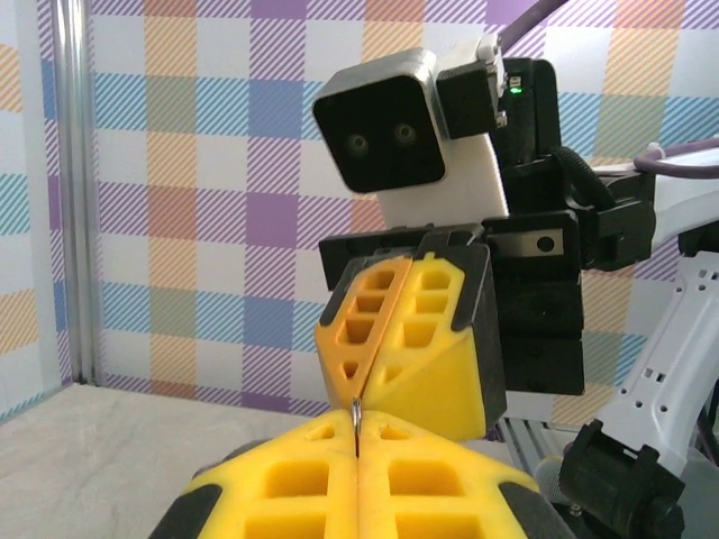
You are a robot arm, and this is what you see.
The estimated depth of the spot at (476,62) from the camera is 14.2 cm.
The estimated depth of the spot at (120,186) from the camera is 75.5 cm.
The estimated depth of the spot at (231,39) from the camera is 68.9 cm.
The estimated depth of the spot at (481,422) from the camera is 12.2 cm.
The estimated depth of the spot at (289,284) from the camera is 74.7 cm.
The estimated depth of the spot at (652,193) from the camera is 28.2 cm.
